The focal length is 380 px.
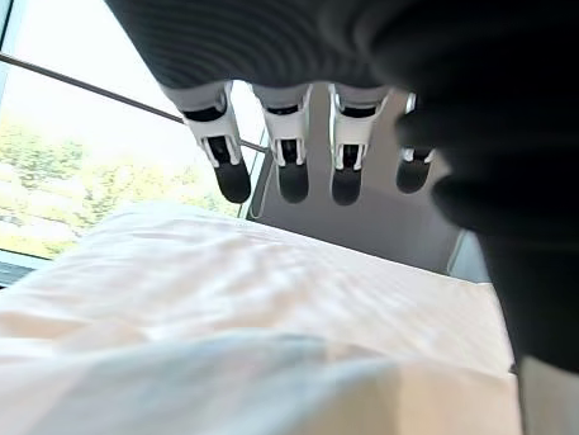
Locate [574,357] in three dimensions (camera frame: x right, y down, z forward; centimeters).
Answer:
(4.8, 2.3, 6.1)

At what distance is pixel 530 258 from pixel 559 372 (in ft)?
0.07

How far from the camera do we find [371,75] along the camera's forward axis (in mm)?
86

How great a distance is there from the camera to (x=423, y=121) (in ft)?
0.21

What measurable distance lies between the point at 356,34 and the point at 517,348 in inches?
2.54

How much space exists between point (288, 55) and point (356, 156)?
0.308 feet

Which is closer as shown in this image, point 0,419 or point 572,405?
point 572,405

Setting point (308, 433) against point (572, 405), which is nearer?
point (572, 405)

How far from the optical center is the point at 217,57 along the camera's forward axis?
86mm

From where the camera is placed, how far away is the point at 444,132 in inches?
2.40

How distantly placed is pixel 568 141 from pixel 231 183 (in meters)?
0.13

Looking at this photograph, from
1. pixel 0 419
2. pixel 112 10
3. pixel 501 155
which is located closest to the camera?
pixel 501 155

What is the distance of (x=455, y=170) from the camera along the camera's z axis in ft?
0.21

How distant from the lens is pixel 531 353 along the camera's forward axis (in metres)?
0.07

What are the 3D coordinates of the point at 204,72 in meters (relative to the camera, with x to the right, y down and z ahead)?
(-0.019, -0.033, 0.091)

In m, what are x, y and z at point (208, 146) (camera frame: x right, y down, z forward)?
(-0.030, -0.026, 0.146)

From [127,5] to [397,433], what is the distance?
0.22 m

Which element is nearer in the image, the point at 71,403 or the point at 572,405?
the point at 572,405

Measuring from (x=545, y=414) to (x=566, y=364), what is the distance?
1.3 centimetres

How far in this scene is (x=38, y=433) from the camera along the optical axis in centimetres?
17.5

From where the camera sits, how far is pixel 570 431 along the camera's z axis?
0.213ft

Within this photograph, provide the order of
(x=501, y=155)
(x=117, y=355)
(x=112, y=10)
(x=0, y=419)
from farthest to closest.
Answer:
(x=117, y=355) > (x=0, y=419) > (x=112, y=10) > (x=501, y=155)

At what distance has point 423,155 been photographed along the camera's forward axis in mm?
170
